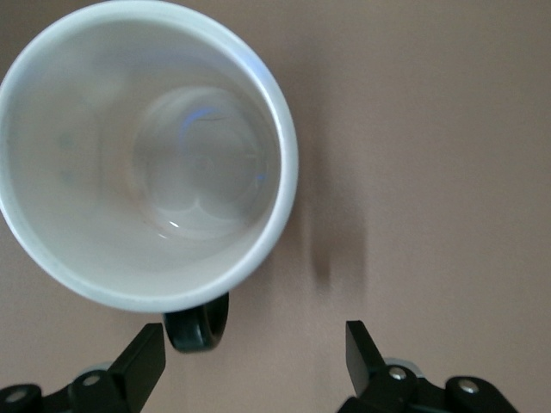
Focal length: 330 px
With 0.65 inches more along my pointing direction, would I still be short of the mug?
yes
How far apart sideways are the gripper tips and the mug, and in what direction? Measure in inches. Just the number. Positive means right.
-2.4
